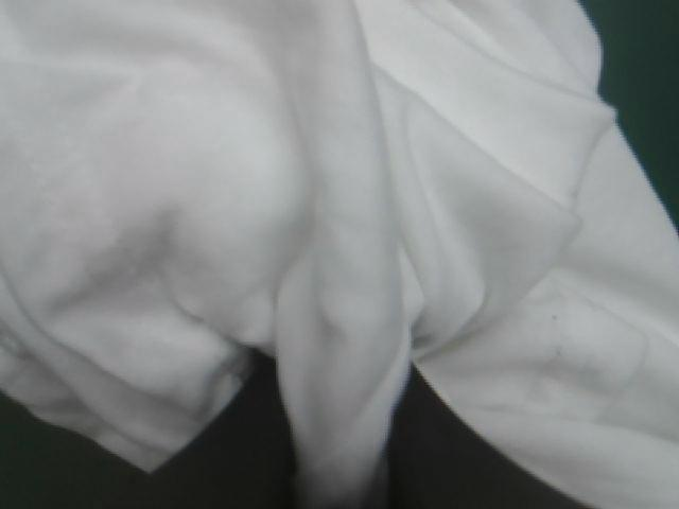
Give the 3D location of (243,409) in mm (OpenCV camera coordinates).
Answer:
(-14, 28, 82)

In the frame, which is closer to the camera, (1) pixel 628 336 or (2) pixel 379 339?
(2) pixel 379 339

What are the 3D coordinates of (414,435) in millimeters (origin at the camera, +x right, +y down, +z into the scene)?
(11, 30, 75)

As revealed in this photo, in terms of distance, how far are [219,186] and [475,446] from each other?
0.194ft

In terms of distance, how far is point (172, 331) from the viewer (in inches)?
3.89

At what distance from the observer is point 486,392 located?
0.13m

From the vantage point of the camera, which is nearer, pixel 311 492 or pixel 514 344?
pixel 311 492

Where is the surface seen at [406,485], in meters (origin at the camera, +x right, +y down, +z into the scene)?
(0.009, 0.031, 0.064)

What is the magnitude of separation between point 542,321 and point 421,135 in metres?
0.05

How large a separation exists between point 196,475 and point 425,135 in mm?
75

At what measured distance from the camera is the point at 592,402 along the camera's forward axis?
130 mm

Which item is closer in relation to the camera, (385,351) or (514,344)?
(385,351)

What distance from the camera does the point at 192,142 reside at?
0.10 metres

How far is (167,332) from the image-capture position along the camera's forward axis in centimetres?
9.9

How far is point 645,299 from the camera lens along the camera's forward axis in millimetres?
134

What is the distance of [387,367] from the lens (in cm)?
8.7

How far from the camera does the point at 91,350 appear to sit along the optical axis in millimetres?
97

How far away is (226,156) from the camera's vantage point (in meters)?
0.10

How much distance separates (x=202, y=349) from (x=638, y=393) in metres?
0.11

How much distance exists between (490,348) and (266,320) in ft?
0.19

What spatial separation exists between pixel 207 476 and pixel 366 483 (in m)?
0.03
